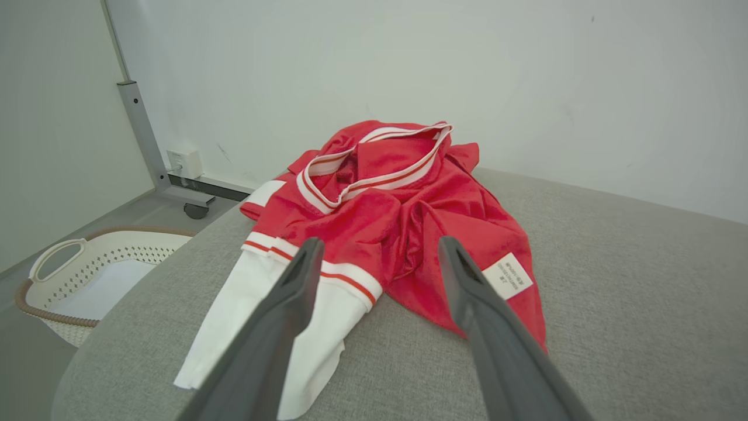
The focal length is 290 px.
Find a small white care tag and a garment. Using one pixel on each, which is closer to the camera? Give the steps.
Small white care tag: pixel (505, 273), depth ~ 19.4 cm
Garment: pixel (377, 193), depth ~ 23.8 cm
Compare the depths: 19.4 < 23.8
Answer: small white care tag
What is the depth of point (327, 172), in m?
0.28
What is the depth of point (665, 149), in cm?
52.5
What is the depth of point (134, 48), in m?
0.82
